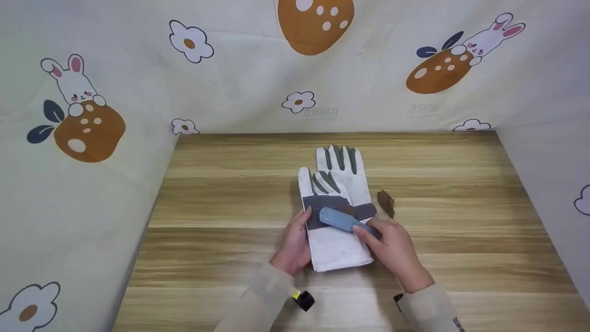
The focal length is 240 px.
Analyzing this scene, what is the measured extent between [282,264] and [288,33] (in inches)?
16.77

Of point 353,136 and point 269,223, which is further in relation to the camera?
point 353,136

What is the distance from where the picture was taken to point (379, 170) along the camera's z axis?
68.2 centimetres

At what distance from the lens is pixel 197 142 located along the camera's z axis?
2.513 feet

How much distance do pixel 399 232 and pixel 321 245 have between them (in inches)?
6.17

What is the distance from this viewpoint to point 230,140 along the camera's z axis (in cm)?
77.4

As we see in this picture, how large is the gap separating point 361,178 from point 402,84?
0.842ft

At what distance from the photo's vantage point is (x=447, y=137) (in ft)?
2.409

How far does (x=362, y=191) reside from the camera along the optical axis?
25.47 inches

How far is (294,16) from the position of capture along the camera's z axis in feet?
1.336

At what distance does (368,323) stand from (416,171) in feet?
1.319

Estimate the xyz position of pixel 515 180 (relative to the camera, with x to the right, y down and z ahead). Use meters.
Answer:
(0.586, 0.043, 0.649)

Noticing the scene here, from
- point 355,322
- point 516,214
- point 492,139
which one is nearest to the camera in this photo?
point 355,322

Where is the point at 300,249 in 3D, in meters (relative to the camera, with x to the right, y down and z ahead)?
(0.003, 0.168, 0.479)

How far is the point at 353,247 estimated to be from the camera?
50.1 cm

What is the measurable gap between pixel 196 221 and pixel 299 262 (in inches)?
12.51

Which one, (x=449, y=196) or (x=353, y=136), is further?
(x=353, y=136)

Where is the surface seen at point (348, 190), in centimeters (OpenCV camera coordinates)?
(13.1, 6.9, 63.1)

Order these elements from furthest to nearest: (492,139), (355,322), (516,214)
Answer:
1. (492,139)
2. (516,214)
3. (355,322)

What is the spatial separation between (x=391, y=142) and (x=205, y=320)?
65.8cm

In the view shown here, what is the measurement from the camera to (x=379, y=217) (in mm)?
622

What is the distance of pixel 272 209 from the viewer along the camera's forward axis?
64.4 cm

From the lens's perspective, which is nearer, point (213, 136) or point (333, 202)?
point (333, 202)
